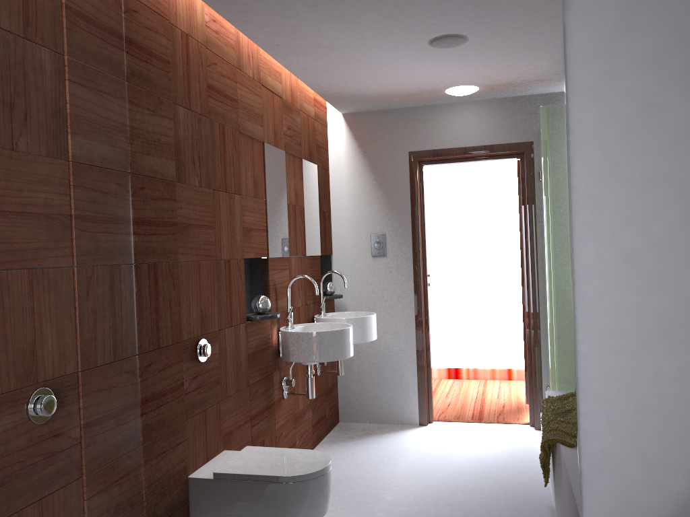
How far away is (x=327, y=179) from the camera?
1897mm

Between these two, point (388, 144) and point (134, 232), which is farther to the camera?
point (134, 232)

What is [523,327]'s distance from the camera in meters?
1.75

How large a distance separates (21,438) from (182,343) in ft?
1.90

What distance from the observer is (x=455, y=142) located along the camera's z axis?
1.79 m

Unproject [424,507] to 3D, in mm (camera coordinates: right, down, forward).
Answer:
(243, 765, 1836)

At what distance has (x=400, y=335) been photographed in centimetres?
184

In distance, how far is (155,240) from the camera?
2062mm

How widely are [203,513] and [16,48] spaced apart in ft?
5.09

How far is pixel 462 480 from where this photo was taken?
71.0 inches

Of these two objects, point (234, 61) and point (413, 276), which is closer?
point (413, 276)

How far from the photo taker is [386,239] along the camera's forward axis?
6.07ft

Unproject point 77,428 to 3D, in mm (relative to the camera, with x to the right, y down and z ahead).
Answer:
(-802, 510, 1793)

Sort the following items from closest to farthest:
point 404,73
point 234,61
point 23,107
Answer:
point 23,107
point 404,73
point 234,61

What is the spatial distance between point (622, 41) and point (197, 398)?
172 cm

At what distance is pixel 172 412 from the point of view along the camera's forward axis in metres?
2.06

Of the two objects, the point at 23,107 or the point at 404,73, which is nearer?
the point at 23,107

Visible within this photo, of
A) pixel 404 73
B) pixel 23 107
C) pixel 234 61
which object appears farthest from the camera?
pixel 234 61

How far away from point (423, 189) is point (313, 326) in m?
0.55

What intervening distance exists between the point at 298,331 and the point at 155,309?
52 centimetres

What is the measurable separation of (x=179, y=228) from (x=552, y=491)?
1.44 metres

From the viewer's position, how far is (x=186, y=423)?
2043mm

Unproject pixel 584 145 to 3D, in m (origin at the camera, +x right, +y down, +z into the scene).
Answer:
(0.69, -0.32, 1.72)
